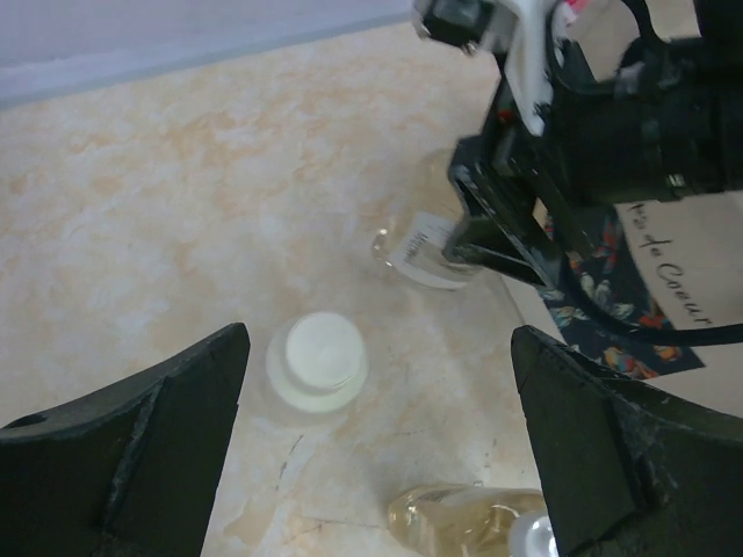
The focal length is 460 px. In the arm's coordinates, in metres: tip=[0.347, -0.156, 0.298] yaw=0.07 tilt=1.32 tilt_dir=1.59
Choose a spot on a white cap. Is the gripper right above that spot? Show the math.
White cap: at (316, 360)
Where the gripper would land: (334, 414)
Gap right in the image ≈ -0.015 m
Gap up in the image ≈ 0.025 m
Image right, in the arm's axes = (cos(yaw), sin(yaw)) = (cos(0.07), sin(0.07)) = (0.998, 0.070)
Image up, in the arm's axes = (-sin(yaw), cos(yaw)) = (-0.070, 0.998)
Move = gap right × image right + gap up × image up = -0.015 × (0.998, 0.070) + 0.025 × (-0.070, 0.998) = (-0.017, 0.024) m
New position = tip + move = (0.347, -0.156) + (-0.017, 0.024) = (0.330, -0.132) m
Distance to move = √((-0.017)² + 0.024²) = 0.029 m
Lined up (within 0.02 m)? 0.029 ≥ 0.02, so no
